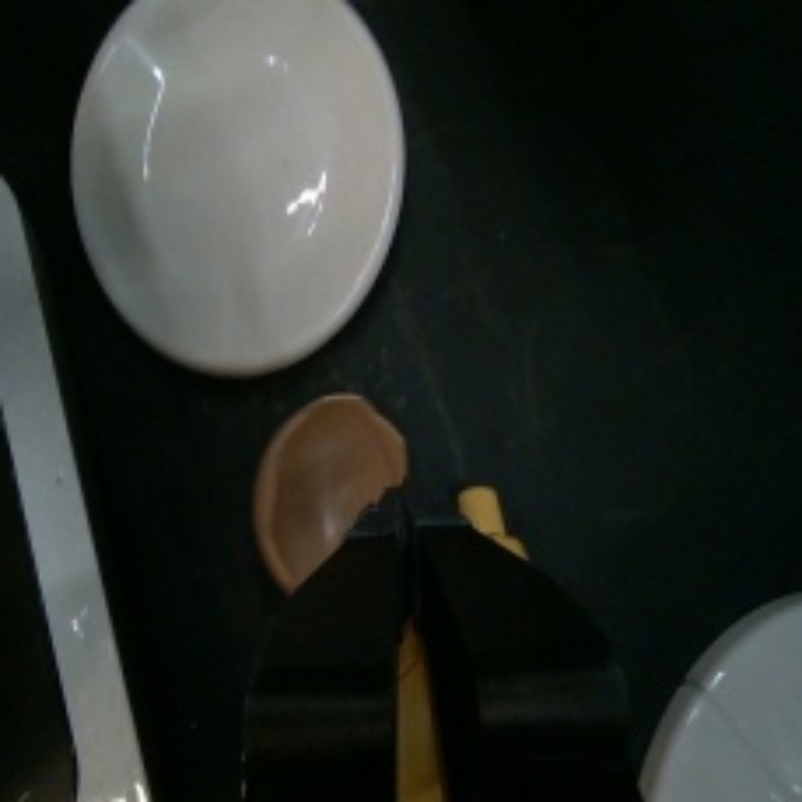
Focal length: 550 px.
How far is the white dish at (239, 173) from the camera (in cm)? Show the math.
Actual size: about 9.7 cm
Edge pixels: (71, 187), (401, 187)
Apparent size = 401 - 71 = 330 px
Depth = focal length * actual size / apparent size = 550 * 9.7 / 330 = 16.2 cm
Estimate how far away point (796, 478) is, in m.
0.17
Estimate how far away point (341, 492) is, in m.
0.15
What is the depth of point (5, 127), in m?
0.17
